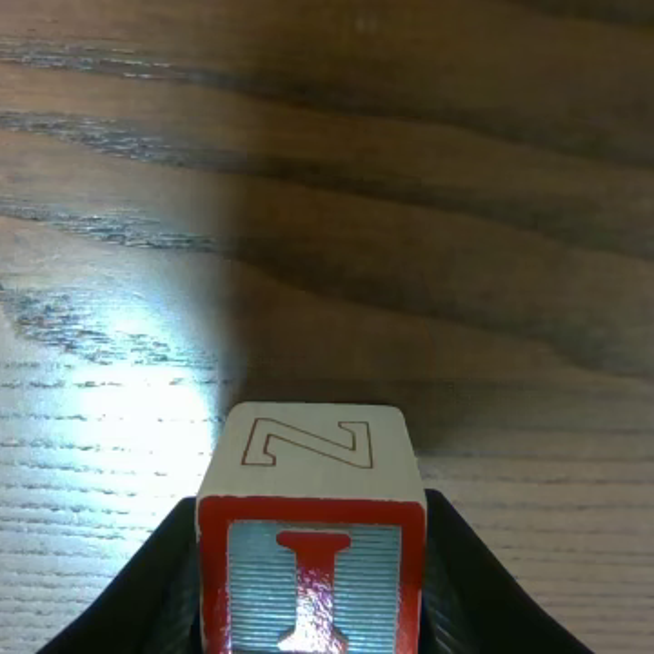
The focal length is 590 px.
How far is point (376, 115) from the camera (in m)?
0.09
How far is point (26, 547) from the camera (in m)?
0.12
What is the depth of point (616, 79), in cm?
8.5
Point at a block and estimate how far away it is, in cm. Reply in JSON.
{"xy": [311, 500], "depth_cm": 7.4}
